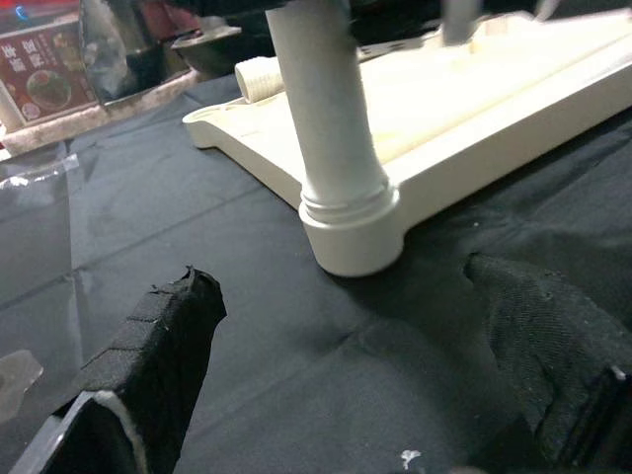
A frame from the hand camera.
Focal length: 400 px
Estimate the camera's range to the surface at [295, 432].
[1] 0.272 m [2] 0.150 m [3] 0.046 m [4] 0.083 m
2
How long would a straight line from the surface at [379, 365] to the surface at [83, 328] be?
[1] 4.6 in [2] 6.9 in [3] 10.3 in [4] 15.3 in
2
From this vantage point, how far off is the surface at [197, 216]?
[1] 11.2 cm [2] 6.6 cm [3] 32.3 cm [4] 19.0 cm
3
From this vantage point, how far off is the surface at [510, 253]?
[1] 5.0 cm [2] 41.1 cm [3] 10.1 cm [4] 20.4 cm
4
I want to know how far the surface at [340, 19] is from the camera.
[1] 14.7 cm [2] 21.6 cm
1
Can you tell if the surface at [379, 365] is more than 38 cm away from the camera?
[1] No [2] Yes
1
